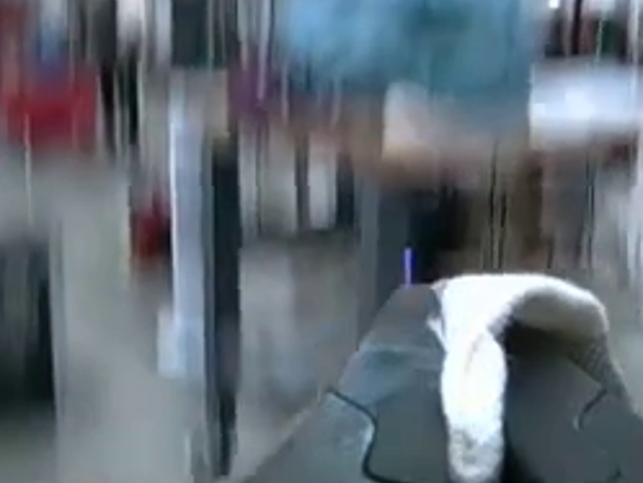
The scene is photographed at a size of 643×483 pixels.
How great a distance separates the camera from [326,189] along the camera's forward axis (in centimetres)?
231.2

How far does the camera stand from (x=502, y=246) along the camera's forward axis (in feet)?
8.725

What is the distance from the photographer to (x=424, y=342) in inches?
3.41

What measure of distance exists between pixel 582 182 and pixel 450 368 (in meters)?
2.902

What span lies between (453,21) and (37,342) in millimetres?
1540

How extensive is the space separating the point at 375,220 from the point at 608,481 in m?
1.436

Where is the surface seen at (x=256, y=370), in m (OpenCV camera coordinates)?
(-0.151, 0.304, 2.026)

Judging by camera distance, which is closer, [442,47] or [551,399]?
[551,399]

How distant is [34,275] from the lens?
246.8 cm

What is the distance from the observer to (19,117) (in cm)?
457.8

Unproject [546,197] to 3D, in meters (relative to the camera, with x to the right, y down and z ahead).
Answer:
(0.745, -0.147, 2.747)

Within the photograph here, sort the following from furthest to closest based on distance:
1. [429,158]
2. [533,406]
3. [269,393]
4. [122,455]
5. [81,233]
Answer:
[81,233], [122,455], [269,393], [429,158], [533,406]

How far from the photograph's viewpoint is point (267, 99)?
1883mm

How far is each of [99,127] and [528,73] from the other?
3.263 meters

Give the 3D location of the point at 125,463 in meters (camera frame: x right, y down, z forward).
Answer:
(-0.548, 0.620, 2.416)

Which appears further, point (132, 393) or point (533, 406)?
point (132, 393)

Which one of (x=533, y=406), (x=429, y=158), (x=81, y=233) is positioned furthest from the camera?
(x=81, y=233)

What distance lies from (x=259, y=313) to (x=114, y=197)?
2.658 meters

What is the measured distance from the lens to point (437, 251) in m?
2.520

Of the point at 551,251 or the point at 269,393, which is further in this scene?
the point at 551,251

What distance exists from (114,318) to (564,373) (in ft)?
11.727

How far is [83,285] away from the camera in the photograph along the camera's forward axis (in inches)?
155.14

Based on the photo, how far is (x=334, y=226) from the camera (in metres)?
2.297
